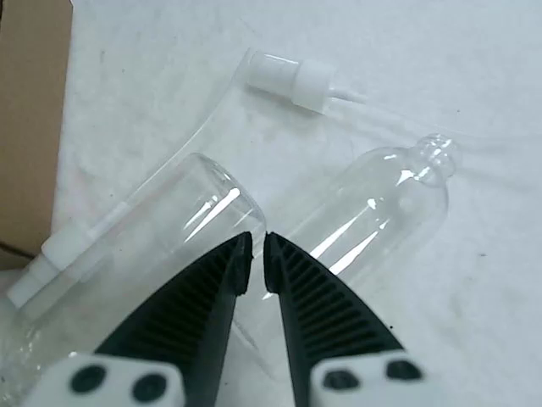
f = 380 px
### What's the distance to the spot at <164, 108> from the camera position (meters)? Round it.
0.23 meters

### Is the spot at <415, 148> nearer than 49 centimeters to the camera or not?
yes

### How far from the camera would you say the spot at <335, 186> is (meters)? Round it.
0.21 meters

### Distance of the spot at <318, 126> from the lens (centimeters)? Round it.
22 centimeters

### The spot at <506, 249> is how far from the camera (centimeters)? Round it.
20 centimeters

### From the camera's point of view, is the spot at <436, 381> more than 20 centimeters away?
no

